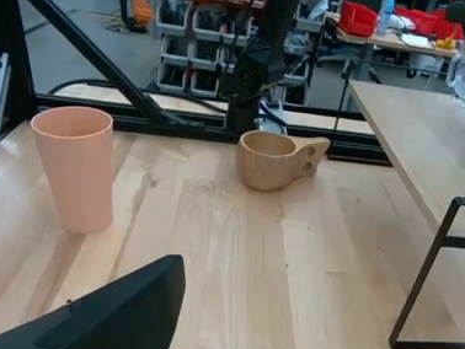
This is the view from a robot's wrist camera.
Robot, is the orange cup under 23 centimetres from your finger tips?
no
